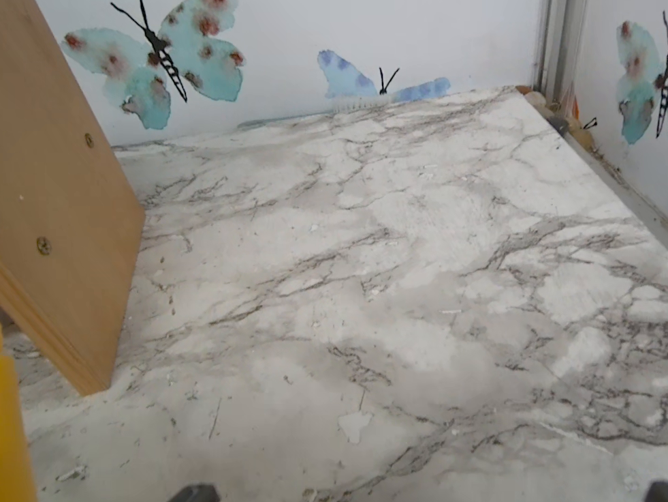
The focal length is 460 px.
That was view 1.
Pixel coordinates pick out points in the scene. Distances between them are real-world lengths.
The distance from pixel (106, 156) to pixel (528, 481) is 12 inches.
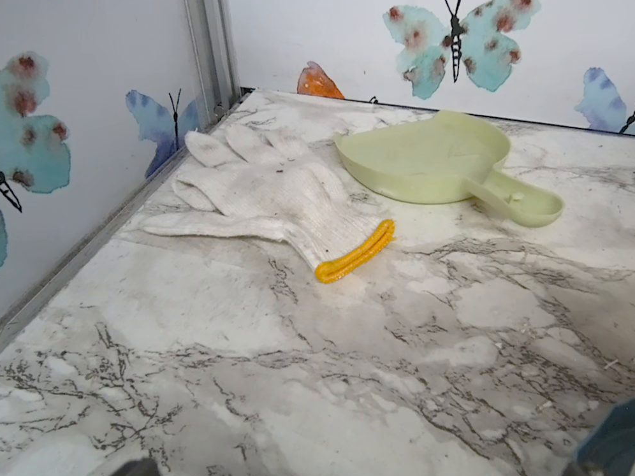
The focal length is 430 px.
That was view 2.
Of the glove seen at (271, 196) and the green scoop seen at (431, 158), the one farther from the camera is the green scoop.
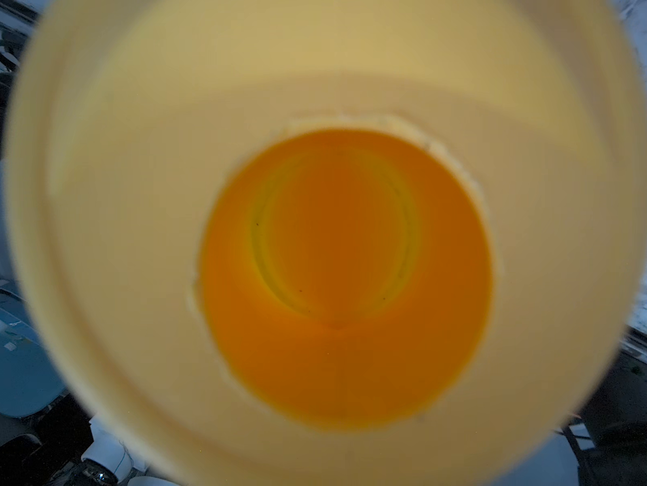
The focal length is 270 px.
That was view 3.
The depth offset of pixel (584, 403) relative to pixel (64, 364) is 6 inches.
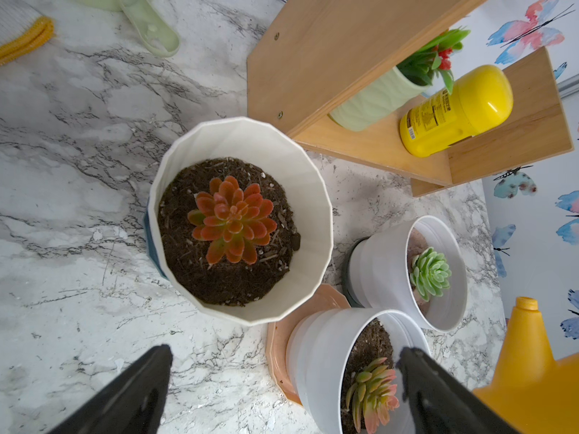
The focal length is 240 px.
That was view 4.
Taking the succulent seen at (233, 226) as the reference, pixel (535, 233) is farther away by 19 inches.
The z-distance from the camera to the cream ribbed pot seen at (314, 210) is 9 inches.
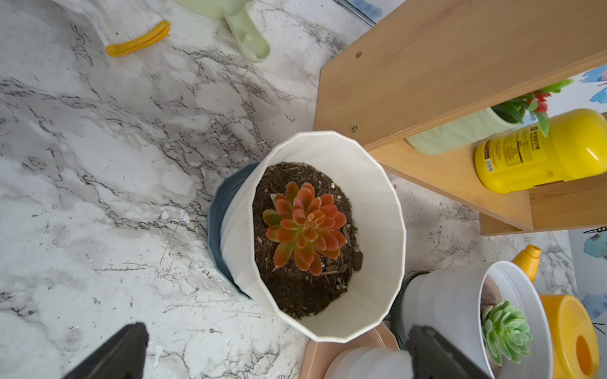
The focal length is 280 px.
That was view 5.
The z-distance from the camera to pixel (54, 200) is 8 inches.
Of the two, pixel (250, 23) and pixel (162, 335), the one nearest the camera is pixel (162, 335).
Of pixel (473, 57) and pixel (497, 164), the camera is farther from pixel (497, 164).
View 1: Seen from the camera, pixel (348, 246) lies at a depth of 12 inches.
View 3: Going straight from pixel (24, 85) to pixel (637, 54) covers 13 inches.
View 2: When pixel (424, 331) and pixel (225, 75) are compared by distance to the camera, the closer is pixel (424, 331).
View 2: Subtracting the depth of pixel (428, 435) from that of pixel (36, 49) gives 5 inches.
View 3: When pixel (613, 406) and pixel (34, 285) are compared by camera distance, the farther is pixel (613, 406).
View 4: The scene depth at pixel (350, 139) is 13 inches.
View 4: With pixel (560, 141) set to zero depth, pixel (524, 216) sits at 14 inches.
